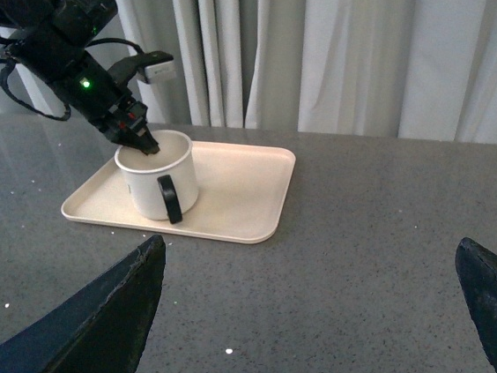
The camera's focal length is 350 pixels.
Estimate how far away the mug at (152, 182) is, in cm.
43.5
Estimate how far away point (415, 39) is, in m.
0.551
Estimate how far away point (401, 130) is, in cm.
64.6
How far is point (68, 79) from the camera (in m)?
0.353
